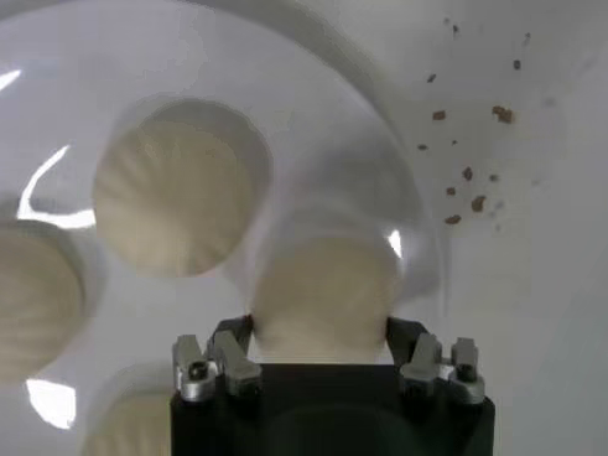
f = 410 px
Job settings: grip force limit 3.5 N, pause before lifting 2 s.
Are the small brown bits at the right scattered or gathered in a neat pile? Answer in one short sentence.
They are scattered.
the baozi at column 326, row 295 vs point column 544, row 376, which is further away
point column 544, row 376
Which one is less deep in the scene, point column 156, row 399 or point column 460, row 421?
point column 460, row 421
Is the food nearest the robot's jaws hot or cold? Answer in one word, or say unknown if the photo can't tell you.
Unknown
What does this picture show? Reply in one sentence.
A black gripper is at one of several round, pale, bun-like items on a shiny white plate, with small brown crumbs scattered on the white surface beside it.
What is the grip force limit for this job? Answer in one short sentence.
The grip force limit is 3.5 N.
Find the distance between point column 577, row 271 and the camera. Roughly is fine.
29 cm
